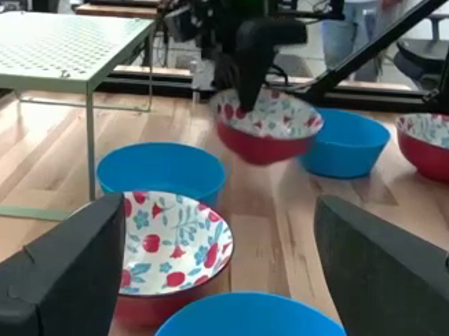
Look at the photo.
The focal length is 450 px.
<question>fingertips to the blue mini bowl at (174,168), forward component along the gripper's axis only? Give it in m.</question>
<answer>About 0.321 m.</answer>
<question>Left of the end effector or right of it, where's the blue mini bowl at (174,168)?</question>
<answer>Left.</answer>
